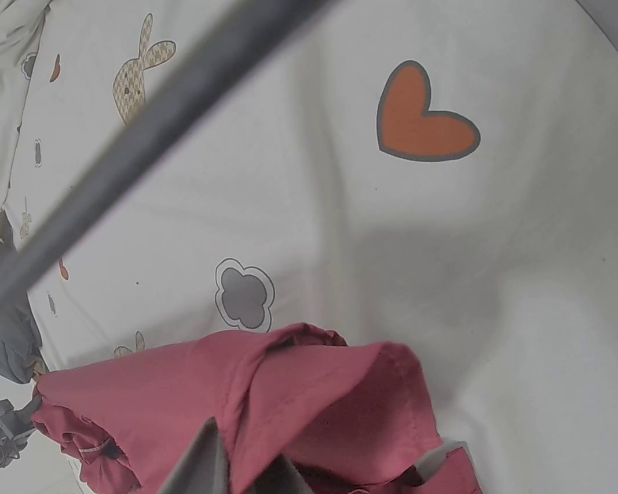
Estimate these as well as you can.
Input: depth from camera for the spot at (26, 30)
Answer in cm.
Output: ~25.4 centimetres
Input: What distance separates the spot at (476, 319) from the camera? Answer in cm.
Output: ~11.4 centimetres
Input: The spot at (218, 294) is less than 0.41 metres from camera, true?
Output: yep
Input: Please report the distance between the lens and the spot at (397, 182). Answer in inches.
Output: ~4.8 inches
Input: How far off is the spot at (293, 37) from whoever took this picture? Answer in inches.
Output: ~5.0 inches
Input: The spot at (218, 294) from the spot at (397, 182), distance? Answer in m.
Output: ~0.123 metres
